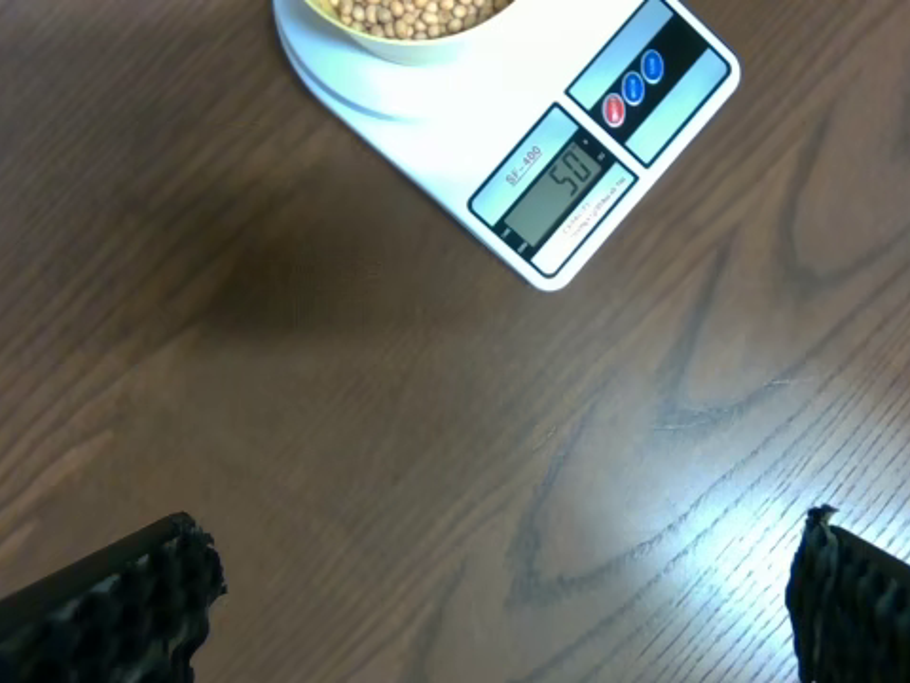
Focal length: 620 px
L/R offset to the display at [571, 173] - right by 3.2 centimeters
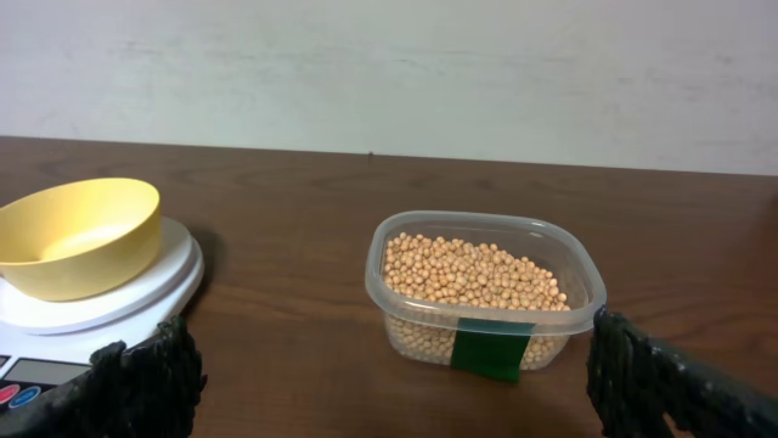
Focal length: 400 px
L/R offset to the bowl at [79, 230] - left by 26.2 centimeters
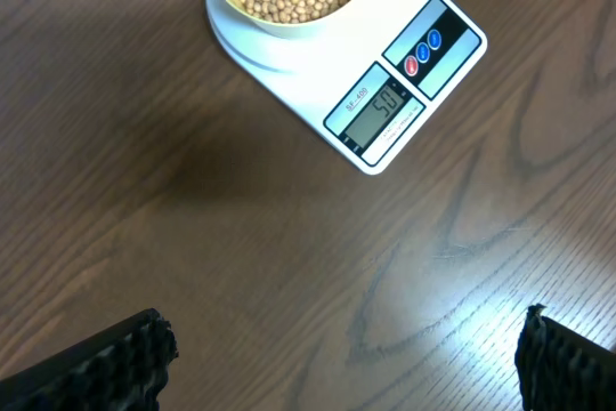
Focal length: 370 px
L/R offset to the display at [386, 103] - right by 3.1 centimeters
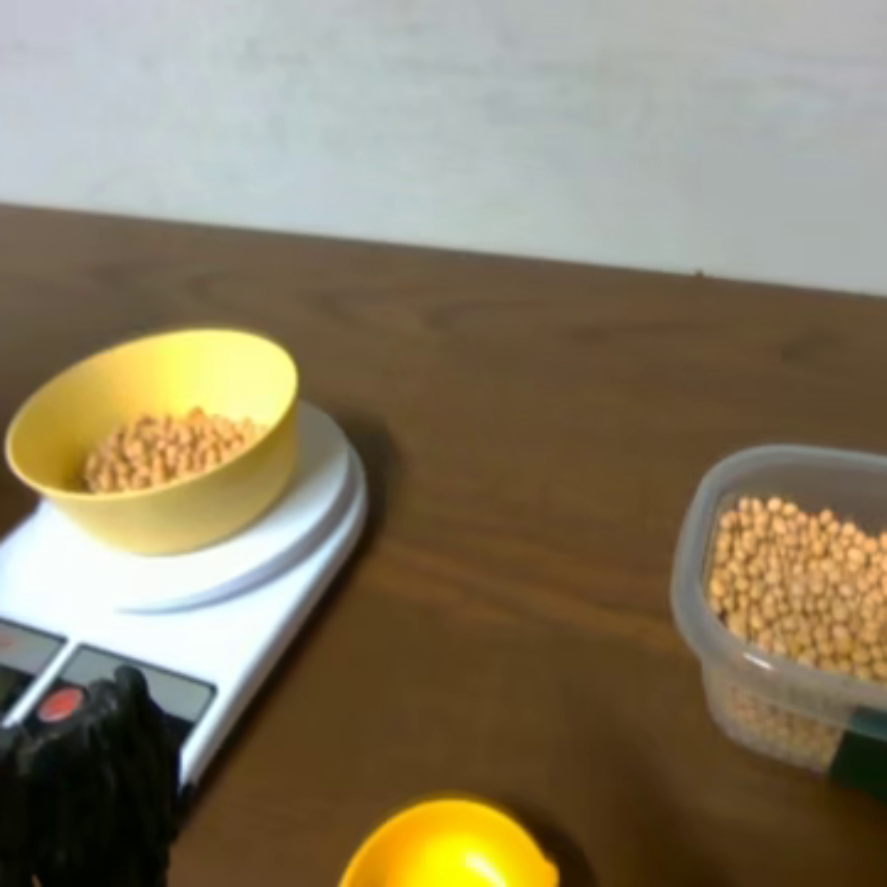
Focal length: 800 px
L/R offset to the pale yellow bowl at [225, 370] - left by 15.1 centimeters
